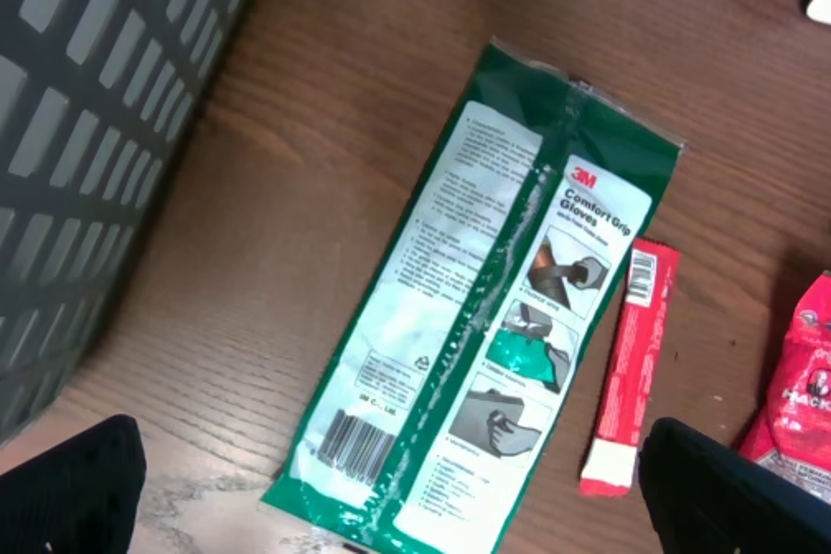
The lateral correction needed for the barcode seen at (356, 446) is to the left.
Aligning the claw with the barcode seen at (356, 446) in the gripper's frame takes 17 mm left and 156 mm down.
